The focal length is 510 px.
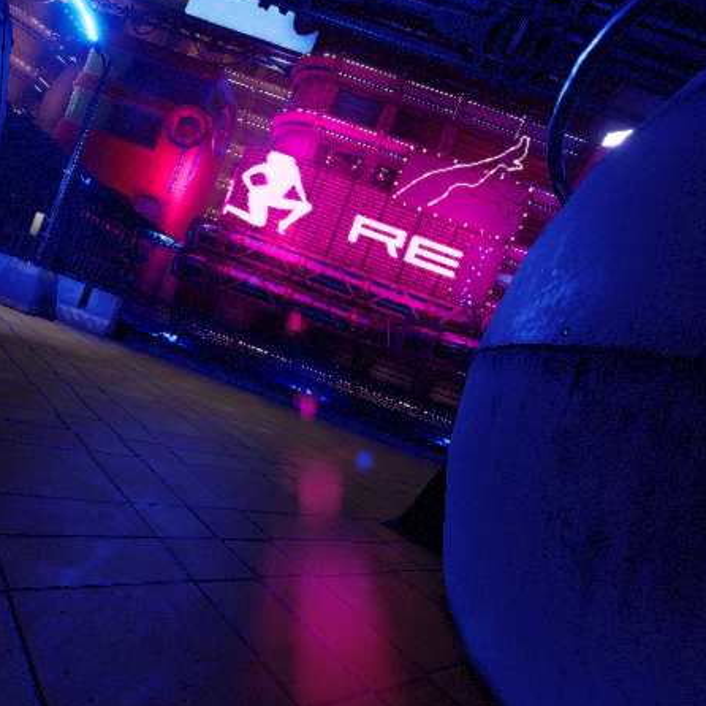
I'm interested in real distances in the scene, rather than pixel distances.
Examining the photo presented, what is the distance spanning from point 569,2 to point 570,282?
909cm

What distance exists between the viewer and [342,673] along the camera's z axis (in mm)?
2275

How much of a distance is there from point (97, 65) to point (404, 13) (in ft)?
97.5

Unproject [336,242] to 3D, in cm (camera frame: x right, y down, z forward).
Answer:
(-150, -836, 3871)

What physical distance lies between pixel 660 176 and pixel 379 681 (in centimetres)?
262

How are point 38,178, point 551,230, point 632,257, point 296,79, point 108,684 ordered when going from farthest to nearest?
point 296,79 → point 38,178 → point 551,230 → point 632,257 → point 108,684

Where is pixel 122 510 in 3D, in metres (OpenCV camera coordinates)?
(-1.42, 0.96, 2.95)

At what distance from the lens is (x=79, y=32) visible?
5780cm

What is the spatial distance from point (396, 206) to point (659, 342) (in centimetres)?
3870

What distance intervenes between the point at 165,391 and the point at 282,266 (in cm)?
3097

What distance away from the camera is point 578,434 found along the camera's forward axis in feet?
7.15

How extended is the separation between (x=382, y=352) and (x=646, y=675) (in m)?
38.8

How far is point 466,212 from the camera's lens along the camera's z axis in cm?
3926

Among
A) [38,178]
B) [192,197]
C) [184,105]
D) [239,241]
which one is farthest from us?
[192,197]

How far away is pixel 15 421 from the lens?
12.0ft

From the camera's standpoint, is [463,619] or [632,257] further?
[463,619]

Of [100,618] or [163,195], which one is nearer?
[100,618]

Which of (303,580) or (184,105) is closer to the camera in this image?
(303,580)

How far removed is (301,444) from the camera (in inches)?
297

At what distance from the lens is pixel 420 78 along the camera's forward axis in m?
50.1

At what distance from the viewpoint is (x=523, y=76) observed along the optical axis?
11.3 meters

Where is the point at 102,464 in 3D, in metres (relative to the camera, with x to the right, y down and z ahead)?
(-1.86, 0.82, 3.54)

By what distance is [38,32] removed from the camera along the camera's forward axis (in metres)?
51.7
